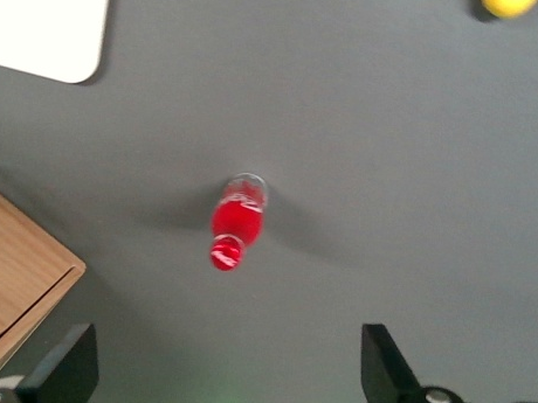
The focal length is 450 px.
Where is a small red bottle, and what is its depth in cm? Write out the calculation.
Position in the image: (238, 216)
Endpoints: (213, 214), (259, 230)
Apparent span = sqrt((259 - 213)**2 + (230 - 214)**2) = 49 px
True span ~ 5.1 cm
Depth = focal length * true span / apparent span = 450 * 5.1 / 49 = 46.8 cm
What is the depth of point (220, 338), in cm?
64.8
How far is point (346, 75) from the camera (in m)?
0.531
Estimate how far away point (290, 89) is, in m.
0.540
